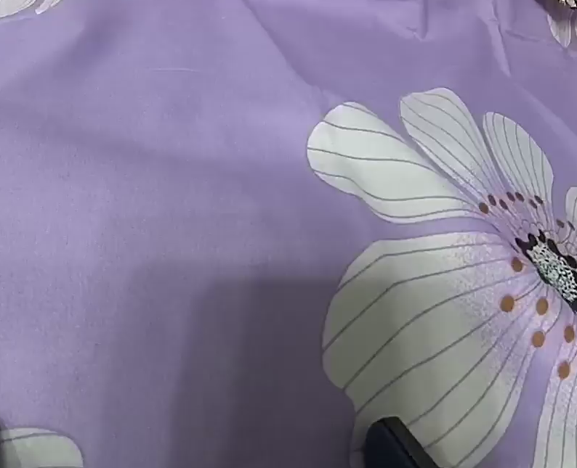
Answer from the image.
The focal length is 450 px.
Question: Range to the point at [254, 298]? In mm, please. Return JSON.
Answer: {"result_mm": 126}

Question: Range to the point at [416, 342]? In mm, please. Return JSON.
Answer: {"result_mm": 128}

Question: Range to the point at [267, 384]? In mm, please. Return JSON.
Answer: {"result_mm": 110}

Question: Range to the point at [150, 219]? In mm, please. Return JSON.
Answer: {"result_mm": 137}

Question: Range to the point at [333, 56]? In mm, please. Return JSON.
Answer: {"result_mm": 242}

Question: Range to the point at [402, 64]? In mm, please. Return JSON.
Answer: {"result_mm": 267}

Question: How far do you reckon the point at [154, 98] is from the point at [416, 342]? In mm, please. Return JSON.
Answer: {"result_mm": 142}

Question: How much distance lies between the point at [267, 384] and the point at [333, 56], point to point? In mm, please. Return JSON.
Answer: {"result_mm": 195}

